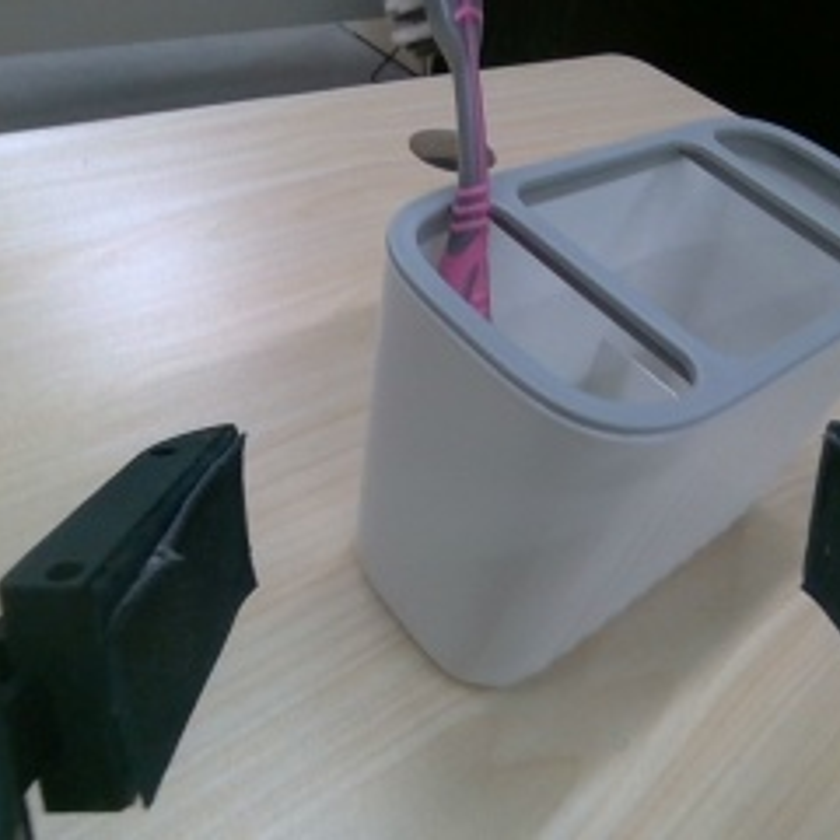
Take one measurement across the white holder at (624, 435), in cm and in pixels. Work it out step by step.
True size ~ 17.8 cm
Edges: (364, 568), (794, 137)
Apparent size = sqrt((794 - 364)**2 + (568 - 137)**2) = 609 px
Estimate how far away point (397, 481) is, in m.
0.180
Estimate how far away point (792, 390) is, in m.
0.161
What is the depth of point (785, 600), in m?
0.251
